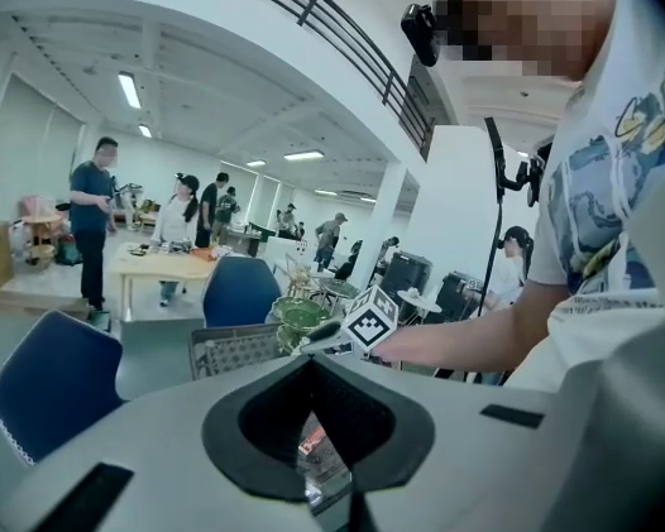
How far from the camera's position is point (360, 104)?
1782mm

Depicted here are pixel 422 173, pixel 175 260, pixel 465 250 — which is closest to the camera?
pixel 175 260

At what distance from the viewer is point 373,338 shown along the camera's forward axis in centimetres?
30.8

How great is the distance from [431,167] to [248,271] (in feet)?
12.447

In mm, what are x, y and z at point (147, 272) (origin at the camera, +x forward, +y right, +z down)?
(1065, -1399, 57)

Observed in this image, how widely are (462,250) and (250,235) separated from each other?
4.017m

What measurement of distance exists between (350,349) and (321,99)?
226.2 cm

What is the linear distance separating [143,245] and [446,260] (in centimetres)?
417.7

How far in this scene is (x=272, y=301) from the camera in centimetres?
106.1

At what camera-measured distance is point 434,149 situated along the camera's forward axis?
3199 millimetres

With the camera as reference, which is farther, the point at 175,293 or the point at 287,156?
the point at 287,156

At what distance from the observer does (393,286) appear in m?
2.992

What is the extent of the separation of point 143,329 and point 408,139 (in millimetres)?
4067

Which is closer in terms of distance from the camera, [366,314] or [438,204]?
[366,314]

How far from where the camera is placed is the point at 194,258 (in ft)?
5.281

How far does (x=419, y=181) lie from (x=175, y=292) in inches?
174.29

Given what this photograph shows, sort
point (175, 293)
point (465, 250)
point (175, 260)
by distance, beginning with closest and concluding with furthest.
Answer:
point (175, 260) → point (175, 293) → point (465, 250)

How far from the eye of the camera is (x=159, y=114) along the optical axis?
7.884 ft

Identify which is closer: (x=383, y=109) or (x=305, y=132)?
(x=383, y=109)

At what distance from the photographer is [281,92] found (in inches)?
74.95

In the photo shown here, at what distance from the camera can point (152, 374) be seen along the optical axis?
80.3 centimetres

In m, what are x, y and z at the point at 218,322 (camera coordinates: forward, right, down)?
(0.871, -0.591, 0.305)

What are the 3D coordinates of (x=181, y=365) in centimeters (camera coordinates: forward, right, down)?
(99.0, -101.7, 70.7)
